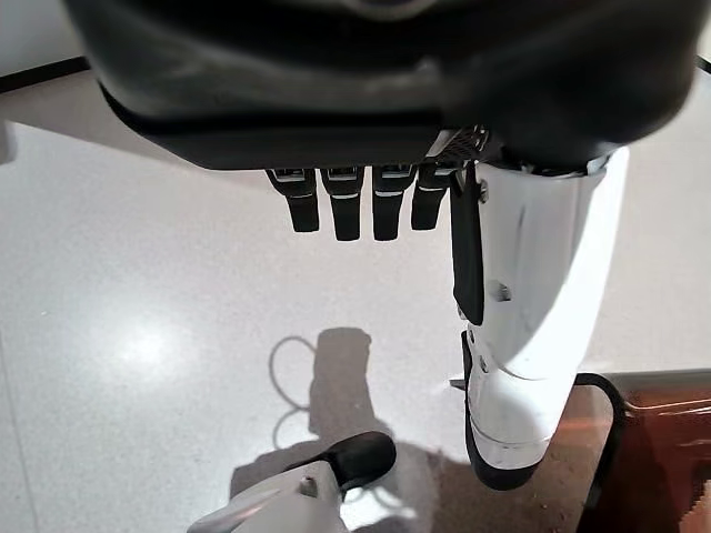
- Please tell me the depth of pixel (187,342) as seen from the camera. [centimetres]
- around 62.8 centimetres
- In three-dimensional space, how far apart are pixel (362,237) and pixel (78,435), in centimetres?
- around 58.3 centimetres
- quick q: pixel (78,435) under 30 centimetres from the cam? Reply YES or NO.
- NO
